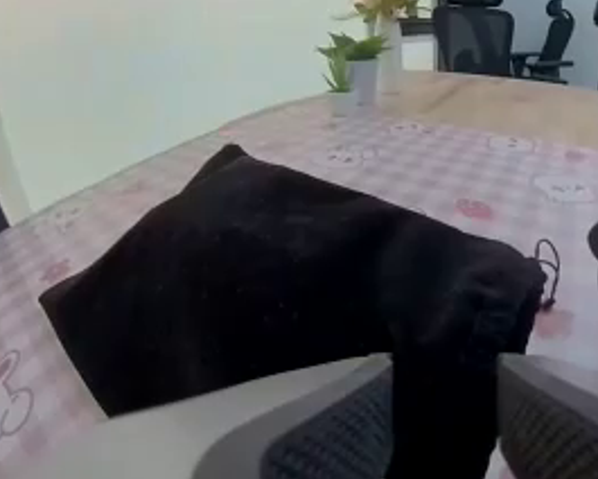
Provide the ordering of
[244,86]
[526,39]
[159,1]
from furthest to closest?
[526,39] → [244,86] → [159,1]

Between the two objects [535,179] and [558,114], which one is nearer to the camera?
[535,179]

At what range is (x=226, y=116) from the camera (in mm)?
1151

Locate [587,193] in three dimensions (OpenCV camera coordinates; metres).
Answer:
(0.324, -0.046, 0.291)

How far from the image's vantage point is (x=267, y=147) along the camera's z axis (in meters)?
0.550

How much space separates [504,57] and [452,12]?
407 mm

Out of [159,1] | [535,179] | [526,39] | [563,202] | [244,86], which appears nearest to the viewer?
[563,202]

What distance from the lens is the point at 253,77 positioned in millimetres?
1180

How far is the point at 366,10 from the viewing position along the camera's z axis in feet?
2.197

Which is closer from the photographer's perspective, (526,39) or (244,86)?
(244,86)

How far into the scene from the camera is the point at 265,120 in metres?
0.693

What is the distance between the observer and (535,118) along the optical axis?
53.0cm

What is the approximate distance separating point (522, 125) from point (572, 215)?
331mm

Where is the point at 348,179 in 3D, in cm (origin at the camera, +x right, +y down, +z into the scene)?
(5.7, -7.2, 41.3)

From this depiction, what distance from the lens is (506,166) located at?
1.244 feet

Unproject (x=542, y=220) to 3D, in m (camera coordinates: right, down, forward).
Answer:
(0.232, -0.013, 0.273)

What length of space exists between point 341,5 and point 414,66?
0.812 metres

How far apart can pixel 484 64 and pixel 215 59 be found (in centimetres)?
141.9

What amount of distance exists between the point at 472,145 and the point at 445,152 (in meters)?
0.055

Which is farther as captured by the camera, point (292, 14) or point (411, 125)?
point (292, 14)

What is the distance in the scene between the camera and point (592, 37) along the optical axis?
1.857 meters

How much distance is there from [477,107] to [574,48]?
2789mm

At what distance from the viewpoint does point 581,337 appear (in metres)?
0.166
